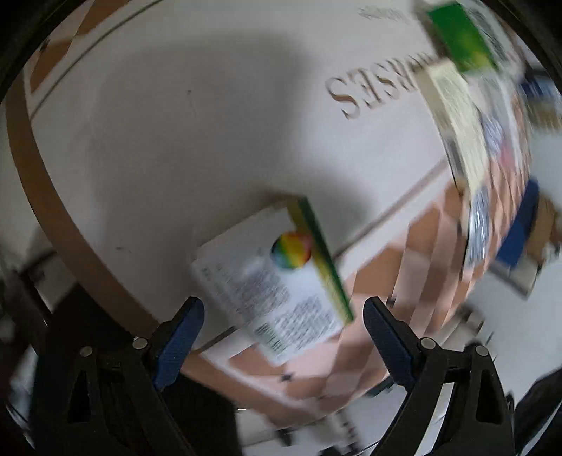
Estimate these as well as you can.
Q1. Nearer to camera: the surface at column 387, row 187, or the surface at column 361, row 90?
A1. The surface at column 361, row 90

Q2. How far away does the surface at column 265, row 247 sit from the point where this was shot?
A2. 4.9in

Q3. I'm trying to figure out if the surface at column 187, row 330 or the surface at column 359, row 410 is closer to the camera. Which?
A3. The surface at column 187, row 330

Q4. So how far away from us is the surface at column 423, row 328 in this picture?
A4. 9.4in

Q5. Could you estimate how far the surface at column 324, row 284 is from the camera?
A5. 5.6in

